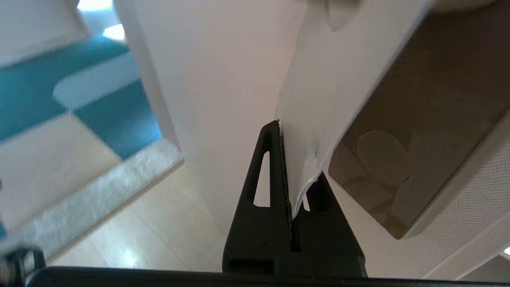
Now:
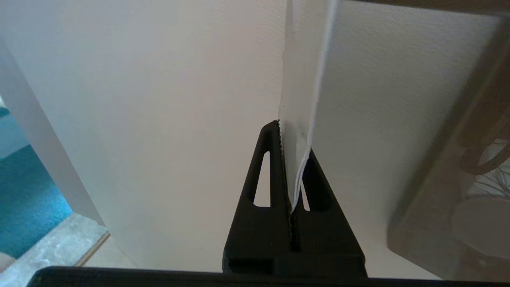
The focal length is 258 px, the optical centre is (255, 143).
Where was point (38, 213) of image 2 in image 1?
[140, 132]
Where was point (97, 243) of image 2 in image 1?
[176, 165]
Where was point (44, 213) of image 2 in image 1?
[143, 133]
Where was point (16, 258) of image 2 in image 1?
[123, 160]
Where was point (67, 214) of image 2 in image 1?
[158, 137]
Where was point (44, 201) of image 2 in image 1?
[145, 124]
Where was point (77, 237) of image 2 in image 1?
[162, 156]
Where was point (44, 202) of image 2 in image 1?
[144, 125]
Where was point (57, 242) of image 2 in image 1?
[149, 156]
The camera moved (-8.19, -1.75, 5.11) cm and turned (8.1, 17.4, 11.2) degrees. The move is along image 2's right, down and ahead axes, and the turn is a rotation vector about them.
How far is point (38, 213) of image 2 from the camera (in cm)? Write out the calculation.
Same point in image 1: (140, 132)
Lens distortion: small
Without the rotation = (140, 132) rotated by (-8.1, -17.4, -11.2) degrees = (30, 207)
Disparity in x = 30 − 38 = -8 px, too small to triangulate
Depth by eye ≈ 126.3 cm
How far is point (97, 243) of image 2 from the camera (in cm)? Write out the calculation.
Same point in image 1: (176, 165)
Lens distortion: small
Without the rotation = (176, 165) rotated by (-8.1, -17.4, -11.2) degrees = (86, 236)
Disparity in x = 86 − 97 = -11 px
Pixels from centre = 86 − 255 = -169 px
Depth = (focal length × move right − pixels from centre × move ahead) / disparity = (258 × (-8.19) − (-169) × 5.11) / (-11) = (-2113.02 − (-863.59)) / (-11) = -1249.43 / (-11) = 113.6 cm
